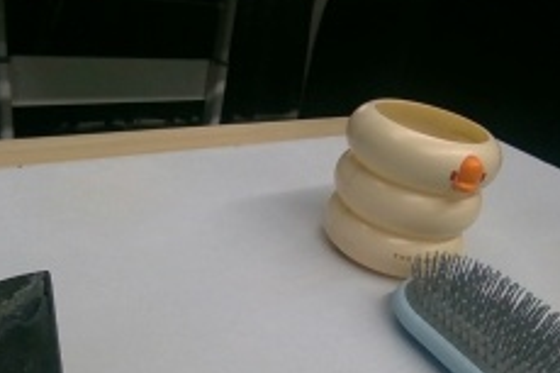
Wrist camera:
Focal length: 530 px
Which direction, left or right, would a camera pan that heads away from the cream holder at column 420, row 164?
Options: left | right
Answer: left
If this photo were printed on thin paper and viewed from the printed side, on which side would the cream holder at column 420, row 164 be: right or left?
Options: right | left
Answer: right
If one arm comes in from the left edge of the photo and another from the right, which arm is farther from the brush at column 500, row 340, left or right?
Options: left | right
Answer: left
